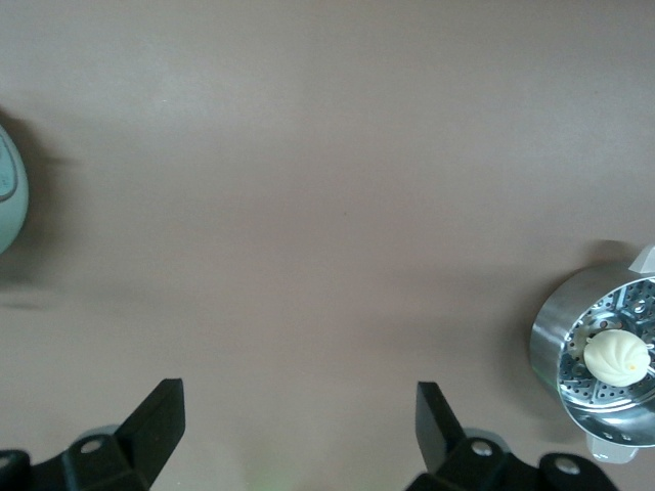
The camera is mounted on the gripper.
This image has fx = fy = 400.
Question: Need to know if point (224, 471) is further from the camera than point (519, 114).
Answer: Yes.

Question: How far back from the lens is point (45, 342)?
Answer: Around 58.9 cm.

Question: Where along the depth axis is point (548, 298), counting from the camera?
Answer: Around 56.2 cm.

